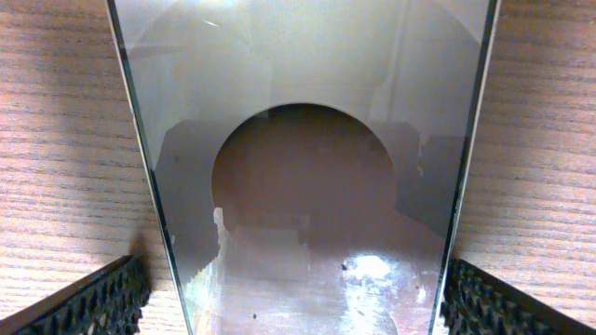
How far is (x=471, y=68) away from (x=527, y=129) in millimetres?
27

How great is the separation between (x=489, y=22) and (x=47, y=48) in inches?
4.07

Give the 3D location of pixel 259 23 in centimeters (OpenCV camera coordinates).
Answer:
(-0.9, -3.0, 6.3)

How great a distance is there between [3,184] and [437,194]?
120 millimetres

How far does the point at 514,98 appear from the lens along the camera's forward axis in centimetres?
7.5

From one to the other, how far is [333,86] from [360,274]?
0.175 feet

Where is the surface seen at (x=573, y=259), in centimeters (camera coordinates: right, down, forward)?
(8.4, 2.8, 9.3)

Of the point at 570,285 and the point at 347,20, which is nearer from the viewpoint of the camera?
the point at 347,20

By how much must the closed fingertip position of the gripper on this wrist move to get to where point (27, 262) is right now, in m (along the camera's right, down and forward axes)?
(-0.087, -0.003, 0.001)

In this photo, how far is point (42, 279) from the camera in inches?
3.91

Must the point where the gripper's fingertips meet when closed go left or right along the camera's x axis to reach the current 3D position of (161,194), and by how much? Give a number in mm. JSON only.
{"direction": "left", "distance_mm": 35}

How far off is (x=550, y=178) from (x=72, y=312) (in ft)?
0.405

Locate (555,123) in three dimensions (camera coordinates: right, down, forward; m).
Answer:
(0.065, -0.011, 0.077)

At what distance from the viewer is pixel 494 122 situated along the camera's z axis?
0.252 feet

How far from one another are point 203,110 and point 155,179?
23 millimetres

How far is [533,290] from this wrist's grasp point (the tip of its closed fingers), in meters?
0.077

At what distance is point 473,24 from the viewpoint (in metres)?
0.064

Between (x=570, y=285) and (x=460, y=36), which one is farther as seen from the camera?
(x=570, y=285)

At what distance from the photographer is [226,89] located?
2.67 inches

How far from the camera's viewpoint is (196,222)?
0.081m

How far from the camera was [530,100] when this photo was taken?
75 mm

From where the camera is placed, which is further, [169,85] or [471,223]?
[471,223]

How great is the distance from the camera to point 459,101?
68 millimetres

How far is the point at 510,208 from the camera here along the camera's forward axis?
8.6 cm
